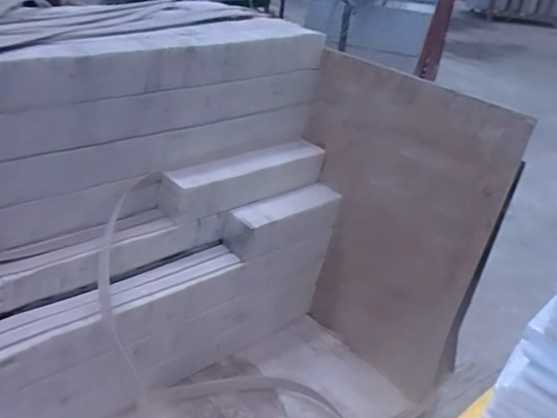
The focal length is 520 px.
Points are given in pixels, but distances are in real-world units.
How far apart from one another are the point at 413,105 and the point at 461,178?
0.234 m

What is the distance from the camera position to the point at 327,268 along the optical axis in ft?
5.335

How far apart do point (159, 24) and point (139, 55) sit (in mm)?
280

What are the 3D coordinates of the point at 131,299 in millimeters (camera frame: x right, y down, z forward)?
(-340, 209, 1199)

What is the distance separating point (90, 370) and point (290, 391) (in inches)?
20.90

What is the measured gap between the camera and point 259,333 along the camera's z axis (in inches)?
61.52

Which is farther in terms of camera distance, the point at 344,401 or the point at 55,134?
the point at 344,401

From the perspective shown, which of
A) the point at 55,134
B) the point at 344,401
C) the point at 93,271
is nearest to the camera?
the point at 55,134

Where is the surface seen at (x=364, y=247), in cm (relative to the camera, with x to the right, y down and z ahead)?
(24.9, 11.0, 150.4)

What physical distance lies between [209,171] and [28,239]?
18.23 inches

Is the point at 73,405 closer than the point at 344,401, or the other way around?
the point at 73,405

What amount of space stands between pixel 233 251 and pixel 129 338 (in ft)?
1.123

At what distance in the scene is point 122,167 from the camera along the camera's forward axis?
123.7 centimetres

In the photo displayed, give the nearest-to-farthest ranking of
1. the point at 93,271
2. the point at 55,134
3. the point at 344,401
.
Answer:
1. the point at 55,134
2. the point at 93,271
3. the point at 344,401

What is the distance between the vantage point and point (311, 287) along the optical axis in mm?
1639

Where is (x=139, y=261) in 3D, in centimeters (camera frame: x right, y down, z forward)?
(-34.0, 12.8, 125.9)

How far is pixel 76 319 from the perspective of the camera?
1.133m

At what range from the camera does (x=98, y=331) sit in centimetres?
114.8

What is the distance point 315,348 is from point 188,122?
29.64 inches

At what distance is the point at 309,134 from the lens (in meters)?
1.589

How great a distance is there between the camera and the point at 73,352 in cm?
113.7

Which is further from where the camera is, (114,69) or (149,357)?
(149,357)

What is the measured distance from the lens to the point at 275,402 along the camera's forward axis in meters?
1.382
